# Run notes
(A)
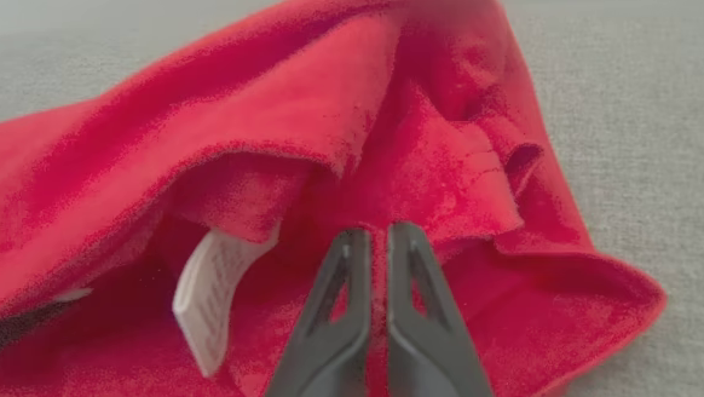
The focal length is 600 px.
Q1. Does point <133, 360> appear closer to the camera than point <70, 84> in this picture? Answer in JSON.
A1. {"estimate": true}

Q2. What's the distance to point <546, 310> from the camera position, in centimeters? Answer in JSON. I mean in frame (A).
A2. {"estimate_cm": 13.5}

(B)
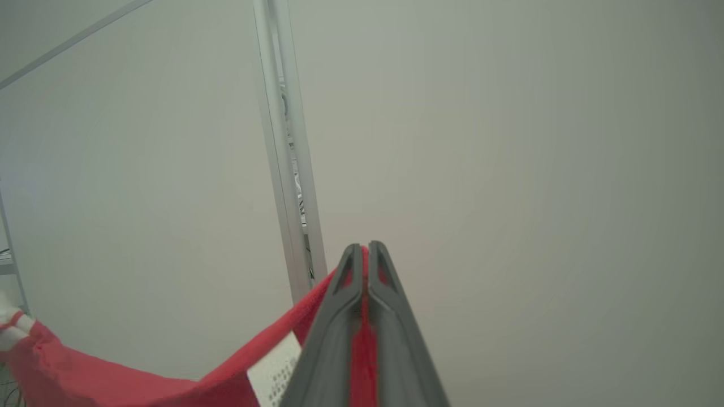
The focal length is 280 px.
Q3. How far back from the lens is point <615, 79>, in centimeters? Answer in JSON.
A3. {"estimate_cm": 33.9}

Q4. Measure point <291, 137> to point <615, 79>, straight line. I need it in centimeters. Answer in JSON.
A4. {"estimate_cm": 45.6}

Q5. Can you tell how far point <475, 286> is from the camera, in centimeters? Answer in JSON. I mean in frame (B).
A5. {"estimate_cm": 43.4}

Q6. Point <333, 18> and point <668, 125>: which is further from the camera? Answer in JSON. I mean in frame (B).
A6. {"estimate": "point <333, 18>"}

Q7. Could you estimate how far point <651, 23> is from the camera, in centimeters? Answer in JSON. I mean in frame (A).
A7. {"estimate_cm": 24.5}

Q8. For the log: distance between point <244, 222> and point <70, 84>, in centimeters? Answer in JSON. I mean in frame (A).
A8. {"estimate_cm": 26.4}

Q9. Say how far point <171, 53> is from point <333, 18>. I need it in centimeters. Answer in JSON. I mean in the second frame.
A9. {"estimate_cm": 30.4}

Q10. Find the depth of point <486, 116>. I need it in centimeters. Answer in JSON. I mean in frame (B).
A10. {"estimate_cm": 39.2}

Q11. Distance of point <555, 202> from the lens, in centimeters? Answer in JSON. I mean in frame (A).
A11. {"estimate_cm": 14.1}

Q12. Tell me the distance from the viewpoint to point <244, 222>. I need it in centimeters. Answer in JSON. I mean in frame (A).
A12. {"estimate_cm": 9.2}

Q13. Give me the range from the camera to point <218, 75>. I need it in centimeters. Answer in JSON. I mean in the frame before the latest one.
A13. {"estimate_cm": 10.7}

